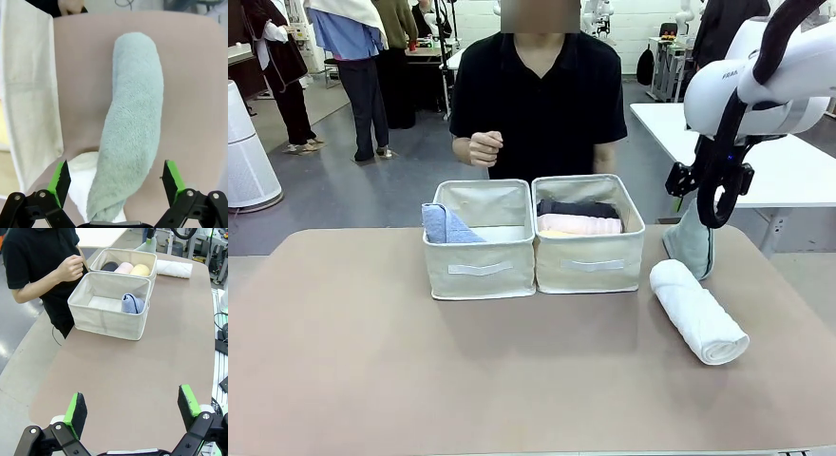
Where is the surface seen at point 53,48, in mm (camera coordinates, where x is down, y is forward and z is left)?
(-117, 277, 106)

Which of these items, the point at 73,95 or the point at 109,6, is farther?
the point at 109,6

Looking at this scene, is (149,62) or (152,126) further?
(149,62)

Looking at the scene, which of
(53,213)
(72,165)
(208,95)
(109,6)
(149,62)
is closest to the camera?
(53,213)

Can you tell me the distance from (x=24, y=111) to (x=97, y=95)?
0.445 feet

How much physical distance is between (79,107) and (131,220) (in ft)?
0.93

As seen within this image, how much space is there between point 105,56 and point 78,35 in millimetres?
63

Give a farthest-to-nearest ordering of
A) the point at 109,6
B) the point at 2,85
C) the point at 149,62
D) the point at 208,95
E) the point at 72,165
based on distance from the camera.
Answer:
the point at 109,6
the point at 208,95
the point at 72,165
the point at 149,62
the point at 2,85

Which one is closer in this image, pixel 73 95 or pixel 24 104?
pixel 24 104

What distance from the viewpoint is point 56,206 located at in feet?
0.27

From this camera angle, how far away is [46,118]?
0.25m

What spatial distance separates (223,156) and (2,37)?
426 millimetres

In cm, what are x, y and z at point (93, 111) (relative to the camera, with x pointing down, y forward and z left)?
(-0.4, 30.3, 3.6)

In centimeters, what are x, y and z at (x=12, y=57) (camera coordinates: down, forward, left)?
(-6.6, 16.8, 11.6)

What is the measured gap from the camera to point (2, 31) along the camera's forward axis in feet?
0.47

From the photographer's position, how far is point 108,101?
0.30 metres

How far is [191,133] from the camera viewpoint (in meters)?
0.30

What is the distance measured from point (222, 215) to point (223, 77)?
290 mm

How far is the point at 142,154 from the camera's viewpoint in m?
0.14

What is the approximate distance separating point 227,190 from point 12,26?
74.02 inches

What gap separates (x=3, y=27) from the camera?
0.14 meters

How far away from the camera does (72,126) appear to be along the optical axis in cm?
31.0

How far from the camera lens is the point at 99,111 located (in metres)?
0.30
